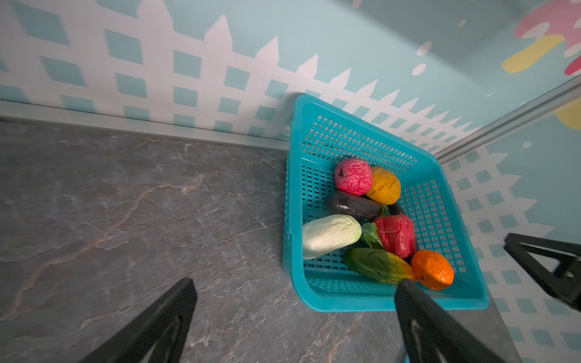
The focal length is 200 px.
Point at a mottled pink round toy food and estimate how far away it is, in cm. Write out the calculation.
Pixel: (354, 178)
Edges: (334, 176), (372, 176)
Size in pixels = 372 - 334 = 38 px
Physical size ≈ 6.8 cm
Depth = focal length · physical size / size in pixels = 200 · 6.8 / 38 = 35.8 cm
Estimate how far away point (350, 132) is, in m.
0.360
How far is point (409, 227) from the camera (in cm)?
36.8
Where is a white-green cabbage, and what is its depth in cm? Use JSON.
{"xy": [331, 232], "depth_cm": 28.9}
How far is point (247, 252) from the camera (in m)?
0.277
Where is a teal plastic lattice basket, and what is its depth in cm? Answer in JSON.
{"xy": [331, 136], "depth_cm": 36.2}
